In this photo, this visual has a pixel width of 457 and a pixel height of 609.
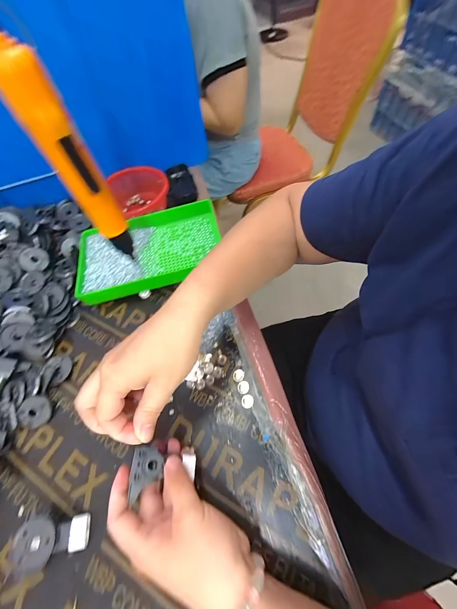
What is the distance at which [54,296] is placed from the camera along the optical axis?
0.41 metres

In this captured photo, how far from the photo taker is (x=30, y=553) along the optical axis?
0.25 metres

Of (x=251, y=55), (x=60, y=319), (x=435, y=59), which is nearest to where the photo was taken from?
(x=60, y=319)

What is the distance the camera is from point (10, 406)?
0.34 m

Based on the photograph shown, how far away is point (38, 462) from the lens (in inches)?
12.39

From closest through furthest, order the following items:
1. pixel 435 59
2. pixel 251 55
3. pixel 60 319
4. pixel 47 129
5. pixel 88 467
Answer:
1. pixel 47 129
2. pixel 88 467
3. pixel 60 319
4. pixel 251 55
5. pixel 435 59

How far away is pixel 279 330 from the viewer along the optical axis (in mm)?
560

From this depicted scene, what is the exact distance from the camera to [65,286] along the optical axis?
1.396 feet

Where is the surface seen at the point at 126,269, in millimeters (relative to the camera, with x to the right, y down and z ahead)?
(-175, -60, 425)

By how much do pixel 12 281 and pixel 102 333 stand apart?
17.8 centimetres

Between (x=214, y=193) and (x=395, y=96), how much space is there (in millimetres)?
1366

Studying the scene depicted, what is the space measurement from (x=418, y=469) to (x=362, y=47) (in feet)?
3.57

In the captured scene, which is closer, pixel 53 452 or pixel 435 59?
pixel 53 452

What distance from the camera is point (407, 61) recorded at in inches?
54.35

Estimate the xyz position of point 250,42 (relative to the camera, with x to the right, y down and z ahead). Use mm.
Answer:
(51, -624, 591)

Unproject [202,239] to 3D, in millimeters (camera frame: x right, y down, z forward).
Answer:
(-47, -118, 451)

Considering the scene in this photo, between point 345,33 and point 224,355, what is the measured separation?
1090mm

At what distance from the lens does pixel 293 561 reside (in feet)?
0.82

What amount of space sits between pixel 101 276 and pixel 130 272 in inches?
1.85

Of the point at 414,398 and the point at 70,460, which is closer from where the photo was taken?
the point at 414,398

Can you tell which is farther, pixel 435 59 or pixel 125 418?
pixel 435 59

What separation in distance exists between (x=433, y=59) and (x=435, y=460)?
76.09 inches

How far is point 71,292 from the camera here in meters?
0.43
